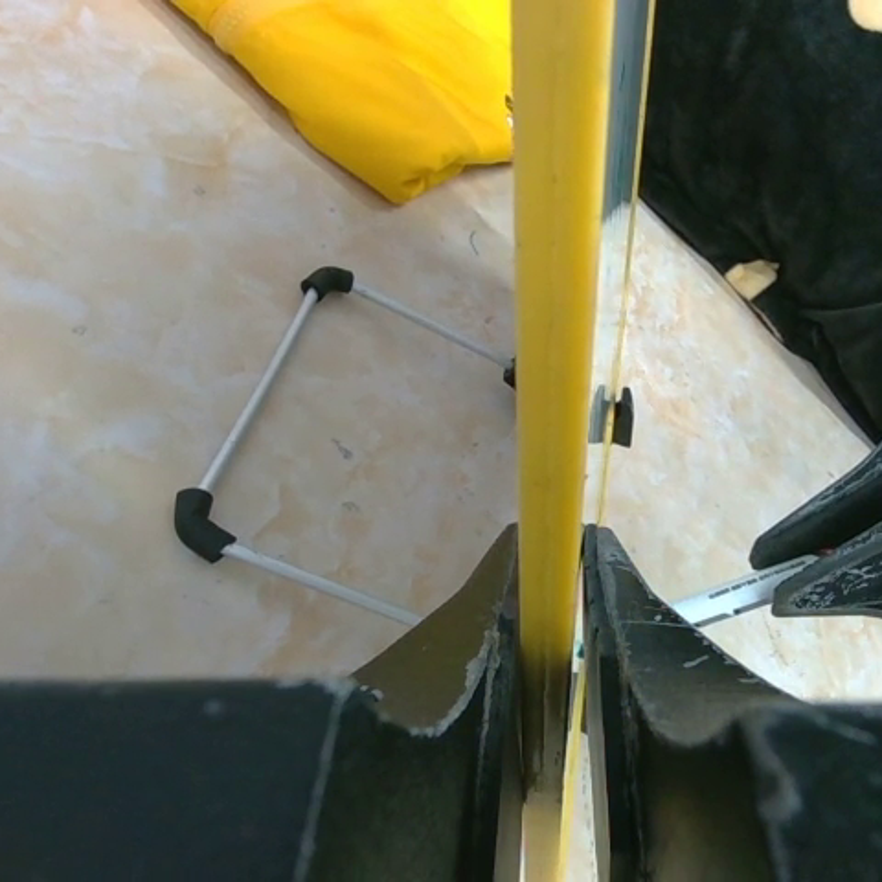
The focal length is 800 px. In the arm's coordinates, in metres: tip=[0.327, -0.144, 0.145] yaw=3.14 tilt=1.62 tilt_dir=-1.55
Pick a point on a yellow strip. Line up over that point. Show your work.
Yellow strip: pixel (574, 197)
Spot straight below the gripper: (305, 777)
Error right in the picture ≈ -0.046 m (measured parallel to the ground, though from here the point appears right of the landing spot)
Error up in the picture ≈ -0.028 m (measured parallel to the ground, though from here the point appears above the landing spot)
Picture right, in the arm's axes = (cos(yaw), sin(yaw)) = (cos(3.14), sin(3.14)) = (-1.000, 0.002)
Picture up, in the arm's axes = (-sin(yaw), cos(yaw)) = (-0.002, -1.000)
Move = error right × picture right + error up × picture up = -0.046 × (-1.000, 0.002) + (-0.028) × (-0.002, -1.000) = (0.046, 0.028) m
Target = tip + move = (0.327, -0.144) + (0.046, 0.028) = (0.373, -0.116) m
Distance to move = √(0.046² + 0.028²) = 0.054 m
Lined up before the move (within 0.02 m)? 0.054 ≥ 0.02, so no
